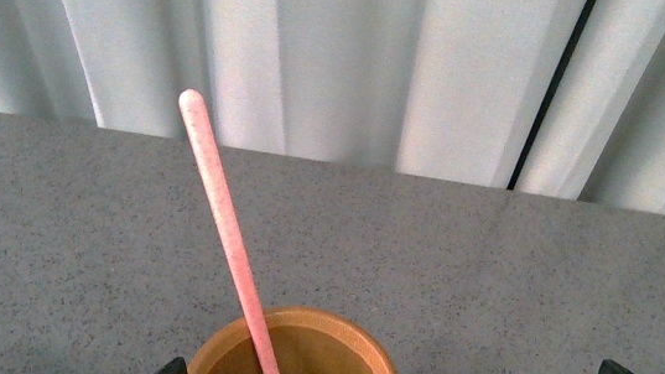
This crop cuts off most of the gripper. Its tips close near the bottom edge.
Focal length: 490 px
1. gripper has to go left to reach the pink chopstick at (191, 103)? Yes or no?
Yes
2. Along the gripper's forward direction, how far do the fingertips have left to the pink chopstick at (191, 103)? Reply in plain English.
Roughly 3.3 inches ahead of the tips.
